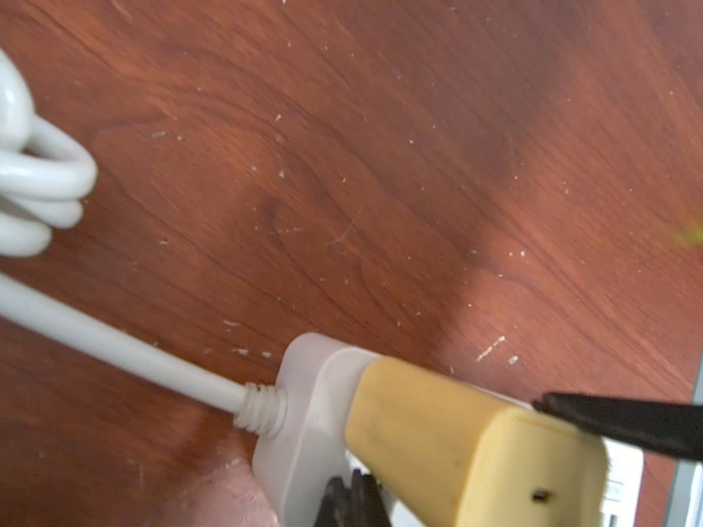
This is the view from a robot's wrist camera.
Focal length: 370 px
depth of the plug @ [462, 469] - 2.5 inches.
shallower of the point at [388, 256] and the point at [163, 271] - The point at [163, 271].
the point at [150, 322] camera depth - 4.1 inches.
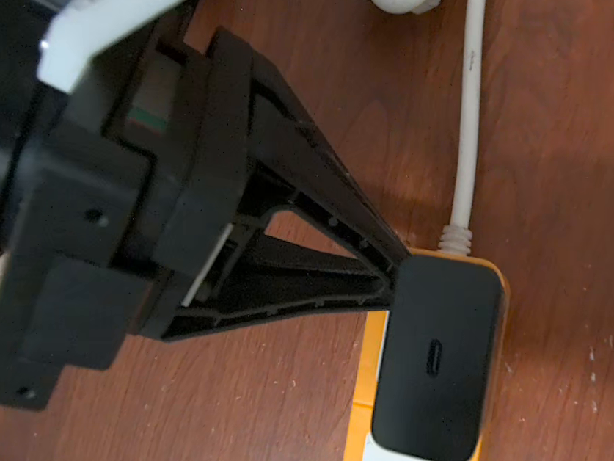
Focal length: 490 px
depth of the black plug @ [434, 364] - 4.6 inches.
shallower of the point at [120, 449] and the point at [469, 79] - The point at [469, 79].
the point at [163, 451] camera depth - 9.7 inches.
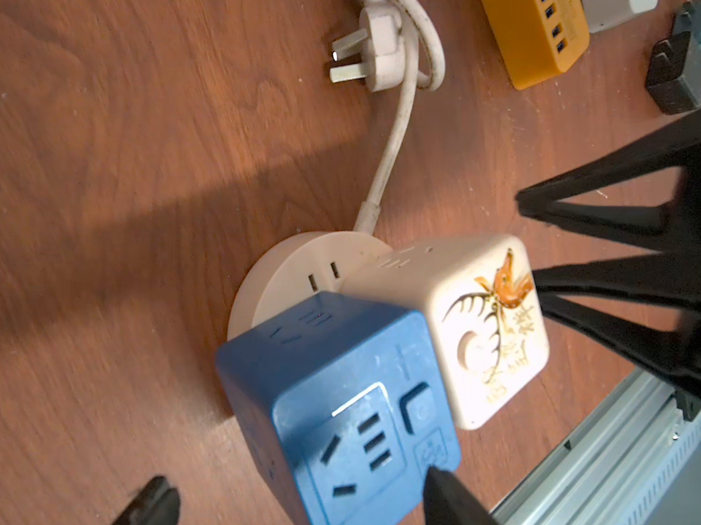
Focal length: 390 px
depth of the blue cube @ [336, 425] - 4.3 inches.
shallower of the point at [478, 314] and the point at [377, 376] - The point at [377, 376].
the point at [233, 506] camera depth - 7.3 inches.
